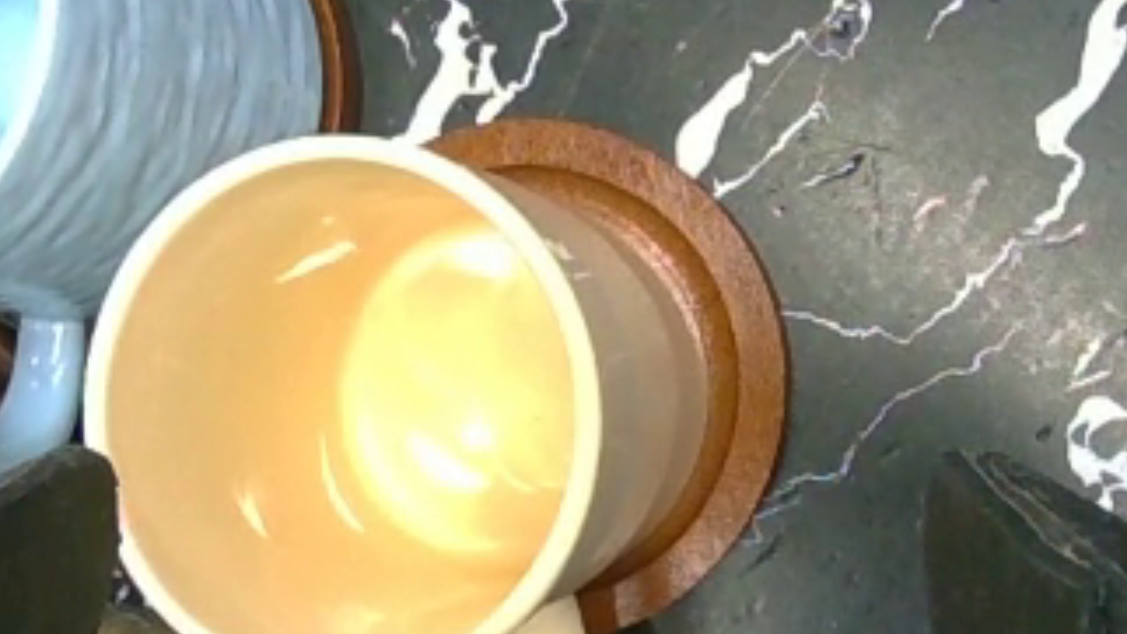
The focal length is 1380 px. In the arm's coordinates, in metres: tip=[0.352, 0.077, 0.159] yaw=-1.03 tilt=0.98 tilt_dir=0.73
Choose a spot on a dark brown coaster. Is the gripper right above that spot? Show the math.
Dark brown coaster: at (624, 183)
Spot straight below the gripper: (610, 459)
Offset right in the picture ≈ -0.016 m
Offset up in the picture ≈ 0.053 m
Picture right, in the arm's axes = (cos(yaw), sin(yaw)) = (cos(-1.03), sin(-1.03)) = (0.515, -0.857)
Picture up, in the arm's axes = (-sin(yaw), cos(yaw)) = (0.857, 0.515)
Move = offset right * picture right + offset up * picture up = -0.016 * (0.515, -0.857) + 0.053 * (0.857, 0.515) = (0.037, 0.041) m
New position = tip + move = (0.352, 0.077) + (0.037, 0.041) = (0.389, 0.118) m
Distance to move = sqrt(0.037^2 + 0.041^2) = 0.055 m
Lined up (within 0.02 m)? 0.055 >= 0.02, so no
